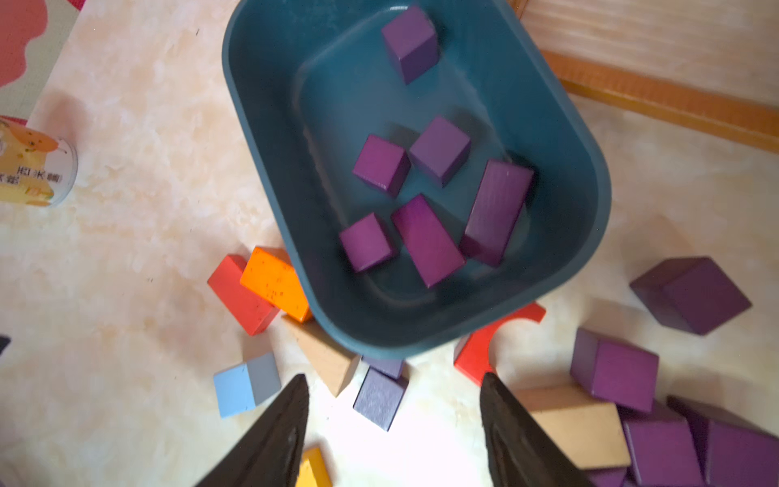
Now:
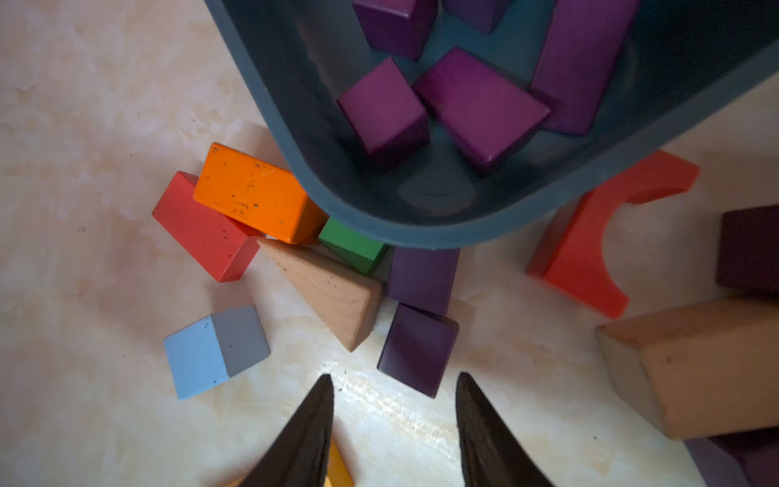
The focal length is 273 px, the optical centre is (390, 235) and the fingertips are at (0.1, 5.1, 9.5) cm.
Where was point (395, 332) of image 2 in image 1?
[365, 386]
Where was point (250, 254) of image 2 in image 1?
[273, 316]
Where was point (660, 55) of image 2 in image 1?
[542, 227]
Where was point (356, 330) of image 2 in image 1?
[340, 384]
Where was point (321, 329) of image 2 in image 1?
[317, 375]
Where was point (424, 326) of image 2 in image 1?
[385, 383]
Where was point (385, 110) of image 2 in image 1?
[367, 248]
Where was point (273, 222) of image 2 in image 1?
[292, 306]
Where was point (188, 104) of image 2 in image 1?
[235, 200]
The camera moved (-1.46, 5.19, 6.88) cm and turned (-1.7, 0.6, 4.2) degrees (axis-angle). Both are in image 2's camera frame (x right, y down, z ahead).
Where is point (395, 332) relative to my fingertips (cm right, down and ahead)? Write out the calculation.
Same point in image 1: (365, 386)
Lens distortion: small, but non-square pixels can throw off triangulation
Depth ≈ 12.5 cm
Right of the camera ≈ 0.2 cm
Down from the camera ≈ 4.1 cm
Offset = (right, down, depth) − fingertips = (0.2, 4.1, 12.5) − (0.1, 5.1, 9.5) = (0.1, -1.0, 3.0) cm
Between the fingers? no
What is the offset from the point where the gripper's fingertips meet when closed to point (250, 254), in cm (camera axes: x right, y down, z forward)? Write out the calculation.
Same point in image 1: (273, 316)
Lens distortion: small, but non-square pixels can throw off triangulation
Depth ≈ 15.5 cm
Right of the camera = (x − centre x) × depth ÷ focal length = (250 − 390) × 15.5 ÷ 273 = -7.9 cm
Down from the camera = (y − centre y) × depth ÷ focal length = (254 − 235) × 15.5 ÷ 273 = 1.1 cm
Offset = (right, down, depth) − fingertips = (-7.9, 1.1, 15.5) − (0.1, 5.1, 9.5) = (-8.0, -4.0, 6.0) cm
Between the fingers? no
